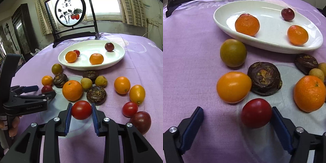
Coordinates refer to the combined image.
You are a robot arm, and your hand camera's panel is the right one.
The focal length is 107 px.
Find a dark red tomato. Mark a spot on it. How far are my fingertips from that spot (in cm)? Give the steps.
Where the fingertips would meet: at (236, 109), depth ~ 13.1 cm
Dark red tomato: at (256, 113), depth ~ 9.4 cm
Ahead = object depth - fingertip depth = 9.4 - 13.1 = -3.7 cm
Right of the fingertips ~ 1.9 cm
Down from the fingertips ~ -0.5 cm
Straight-line distance = sqrt(ahead**2 + right**2 + down**2) = sqrt((-3.7)**2 + 1.9**2 + (-0.5)**2) = 4.2 cm
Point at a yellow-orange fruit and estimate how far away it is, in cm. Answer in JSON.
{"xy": [233, 86], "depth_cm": 10.6}
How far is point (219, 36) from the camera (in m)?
0.20
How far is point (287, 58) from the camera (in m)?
0.17
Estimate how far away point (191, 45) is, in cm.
18.8
